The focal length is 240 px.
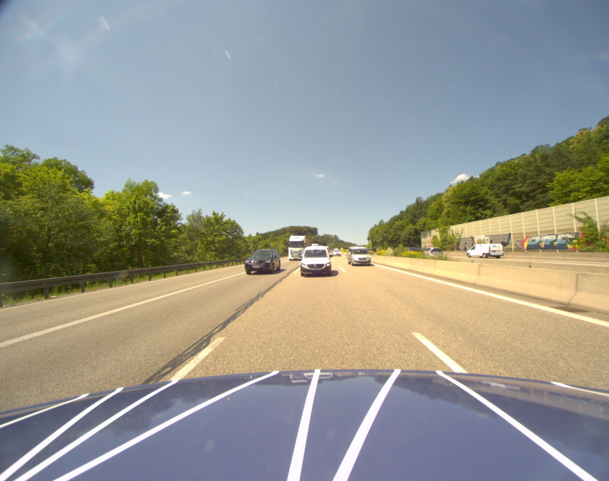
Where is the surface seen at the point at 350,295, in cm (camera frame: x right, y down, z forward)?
(166, 199, 833)

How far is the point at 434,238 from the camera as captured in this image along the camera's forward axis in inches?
2134

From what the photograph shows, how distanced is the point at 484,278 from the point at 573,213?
25.8 metres

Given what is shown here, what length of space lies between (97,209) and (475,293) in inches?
1133

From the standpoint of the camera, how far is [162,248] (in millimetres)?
24877

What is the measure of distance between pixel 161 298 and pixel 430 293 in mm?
9936

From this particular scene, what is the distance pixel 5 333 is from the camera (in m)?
5.49

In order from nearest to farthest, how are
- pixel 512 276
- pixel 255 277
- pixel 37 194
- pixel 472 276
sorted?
pixel 512 276
pixel 472 276
pixel 255 277
pixel 37 194

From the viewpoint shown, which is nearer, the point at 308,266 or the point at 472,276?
the point at 472,276

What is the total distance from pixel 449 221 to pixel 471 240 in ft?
34.3

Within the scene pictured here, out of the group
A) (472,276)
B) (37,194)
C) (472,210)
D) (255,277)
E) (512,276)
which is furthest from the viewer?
(472,210)

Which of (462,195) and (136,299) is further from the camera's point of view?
(462,195)

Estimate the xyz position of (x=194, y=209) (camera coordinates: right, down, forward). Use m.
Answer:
(-16.79, -4.59, 37.72)

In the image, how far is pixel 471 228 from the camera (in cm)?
3969

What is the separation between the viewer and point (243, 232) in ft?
158

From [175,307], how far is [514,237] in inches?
1569

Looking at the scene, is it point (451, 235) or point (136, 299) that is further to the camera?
point (451, 235)

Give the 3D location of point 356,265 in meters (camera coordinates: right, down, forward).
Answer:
(5.27, 2.54, 23.52)

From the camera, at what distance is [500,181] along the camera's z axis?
54.8 m

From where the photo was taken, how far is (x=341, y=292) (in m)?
8.98

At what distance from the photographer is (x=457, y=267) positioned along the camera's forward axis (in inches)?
405

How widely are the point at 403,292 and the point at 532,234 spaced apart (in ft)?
102

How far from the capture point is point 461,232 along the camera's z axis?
42729 millimetres
